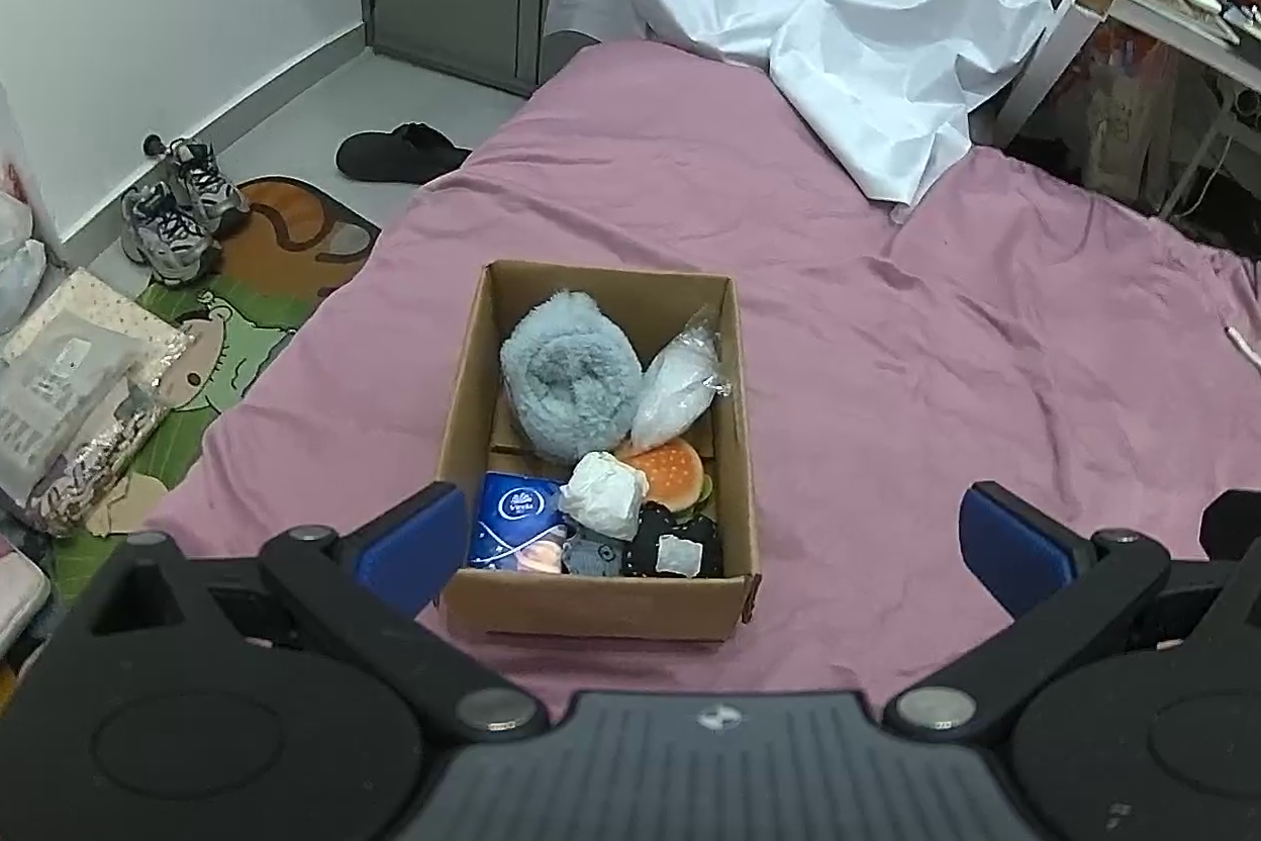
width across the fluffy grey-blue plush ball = 8 cm
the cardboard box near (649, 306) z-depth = 48 cm
